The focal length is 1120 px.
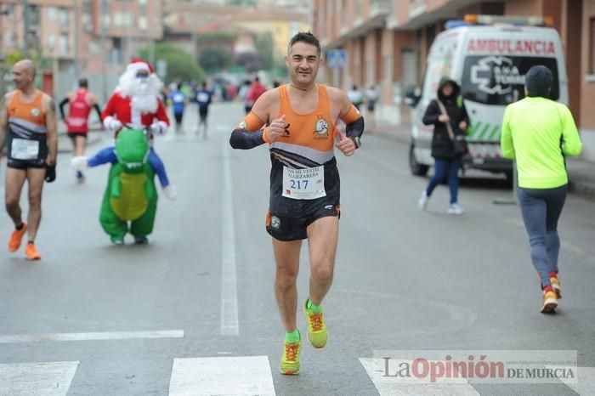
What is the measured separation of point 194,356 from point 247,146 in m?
1.46

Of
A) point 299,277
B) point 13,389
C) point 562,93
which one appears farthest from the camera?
point 562,93

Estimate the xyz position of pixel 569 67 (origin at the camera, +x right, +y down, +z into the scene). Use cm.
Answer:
(654, -314, 2689)

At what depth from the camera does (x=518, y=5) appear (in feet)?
102

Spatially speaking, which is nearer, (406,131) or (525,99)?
(525,99)

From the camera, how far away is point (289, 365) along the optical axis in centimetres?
636

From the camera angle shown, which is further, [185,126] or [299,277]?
[185,126]

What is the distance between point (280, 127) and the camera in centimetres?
598

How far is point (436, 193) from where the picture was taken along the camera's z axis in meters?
18.0

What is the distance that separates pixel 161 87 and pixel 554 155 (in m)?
5.46

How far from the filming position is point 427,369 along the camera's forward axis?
6473 millimetres

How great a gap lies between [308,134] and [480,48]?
13076 mm

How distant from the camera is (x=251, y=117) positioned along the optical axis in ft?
20.6

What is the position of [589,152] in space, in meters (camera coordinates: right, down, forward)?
(6.55, -1.02, 25.06)

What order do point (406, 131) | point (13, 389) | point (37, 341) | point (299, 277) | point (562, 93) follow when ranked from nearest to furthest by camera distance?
point (13, 389) → point (37, 341) → point (299, 277) → point (562, 93) → point (406, 131)

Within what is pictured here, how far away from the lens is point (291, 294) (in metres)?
6.50

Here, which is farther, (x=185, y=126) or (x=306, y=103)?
(x=185, y=126)

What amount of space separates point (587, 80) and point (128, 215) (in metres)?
16.1

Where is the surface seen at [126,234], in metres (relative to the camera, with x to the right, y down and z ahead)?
(-1.86, 0.39, 12.09)

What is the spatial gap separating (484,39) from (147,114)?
8394mm

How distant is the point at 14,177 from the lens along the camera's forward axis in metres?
10.8

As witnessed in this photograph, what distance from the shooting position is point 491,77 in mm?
18844

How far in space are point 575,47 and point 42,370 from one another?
73.0 feet
